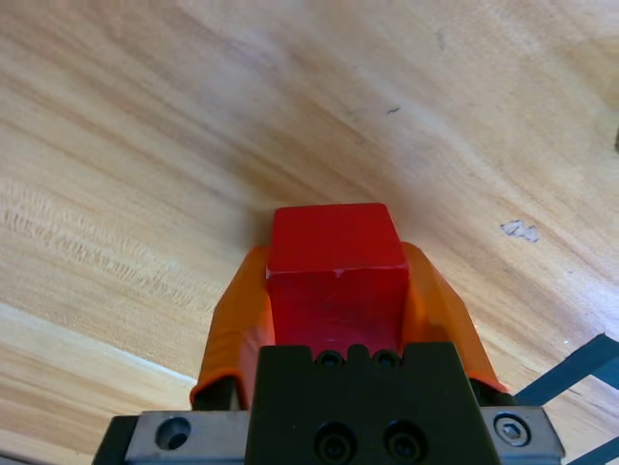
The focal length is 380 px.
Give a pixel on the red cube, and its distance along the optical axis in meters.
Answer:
[334,262], 0.108 meters

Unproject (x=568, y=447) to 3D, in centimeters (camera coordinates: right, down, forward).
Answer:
(15.4, 12.6, 22.4)

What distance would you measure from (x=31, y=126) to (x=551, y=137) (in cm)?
17.2

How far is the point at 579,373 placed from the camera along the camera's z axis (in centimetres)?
19.0

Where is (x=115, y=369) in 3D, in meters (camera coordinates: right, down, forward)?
(-0.092, 0.064, 0.180)

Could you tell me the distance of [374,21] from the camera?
109mm

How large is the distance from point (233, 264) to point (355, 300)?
0.196 ft

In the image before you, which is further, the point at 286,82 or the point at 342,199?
the point at 342,199

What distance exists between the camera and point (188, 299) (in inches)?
6.27

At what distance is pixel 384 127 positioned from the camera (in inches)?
4.90

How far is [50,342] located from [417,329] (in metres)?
0.16

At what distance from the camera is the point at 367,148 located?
128mm

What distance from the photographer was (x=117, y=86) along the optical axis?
0.12 meters

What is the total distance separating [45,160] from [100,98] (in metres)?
0.03

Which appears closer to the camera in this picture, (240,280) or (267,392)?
(267,392)

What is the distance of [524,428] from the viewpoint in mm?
72

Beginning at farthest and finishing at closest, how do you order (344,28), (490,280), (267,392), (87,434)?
(87,434) > (490,280) > (344,28) > (267,392)

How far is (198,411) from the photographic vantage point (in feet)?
0.27
